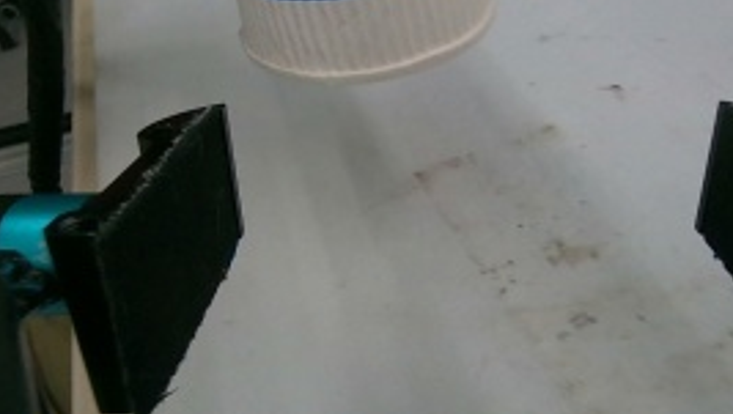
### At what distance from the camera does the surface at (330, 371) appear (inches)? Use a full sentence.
From where the picture was taken, the surface at (330, 371) is about 8.3 in away.

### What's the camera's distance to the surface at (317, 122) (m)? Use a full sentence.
Relative to the camera, the surface at (317, 122) sits at a depth of 0.310 m.

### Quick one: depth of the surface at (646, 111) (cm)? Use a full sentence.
The surface at (646, 111) sits 28.4 cm from the camera.

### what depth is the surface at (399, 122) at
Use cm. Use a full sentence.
From the lens, the surface at (399, 122) is about 30.2 cm away.

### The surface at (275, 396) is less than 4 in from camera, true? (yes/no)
no

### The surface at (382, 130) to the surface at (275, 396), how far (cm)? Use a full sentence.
In the real scene, the surface at (382, 130) and the surface at (275, 396) are separated by 14.1 cm, point to point.

